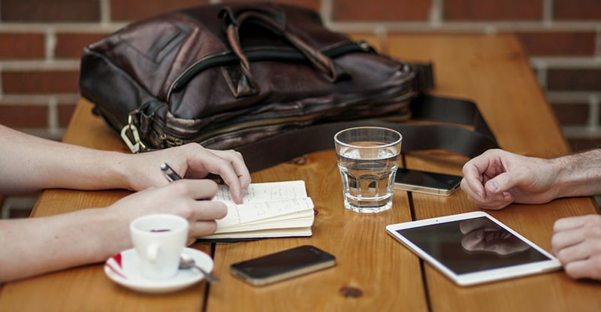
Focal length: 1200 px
<question>Tell me the distance between the camera and the dark mobile phone near glass at pixel [282, 265]. A rough figure will do.</question>
<answer>4ft.</answer>
<question>Give the 3D distance separating the glass of water at pixel [367, 167] and the white saucer at pixel [140, 283]. A rough figure will do.</question>
<answer>1ft.</answer>
<question>The white tablet is how far from the camera? A rough figure will do.</question>
<answer>4ft.</answer>
<question>closer one? the white saucer / the glass of water at pixel [367, 167]</question>
<answer>The white saucer.</answer>
<question>I want the depth gap: how far behind the open notebook at pixel [266, 212] is the surface at [111, 69]? A rough figure will do.</question>
<answer>1ft.</answer>
<question>Depth reading at the surface at [262, 113]? A rough figure will do.</question>
<answer>5ft.</answer>
<question>Are the camera and the surface at [255, 110] separated by more than 2ft?</question>
<answer>Yep.</answer>
